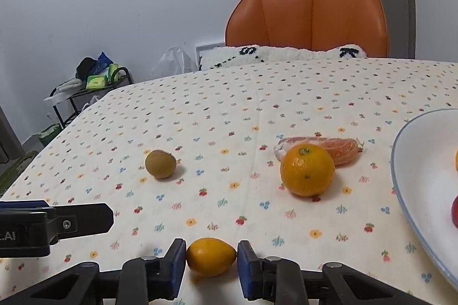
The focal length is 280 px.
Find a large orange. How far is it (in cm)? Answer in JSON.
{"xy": [307, 166], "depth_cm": 18.3}
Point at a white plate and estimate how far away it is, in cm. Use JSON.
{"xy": [427, 180], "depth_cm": 16.4}
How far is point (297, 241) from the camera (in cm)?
17.3
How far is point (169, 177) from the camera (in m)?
0.256
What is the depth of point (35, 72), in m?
1.921
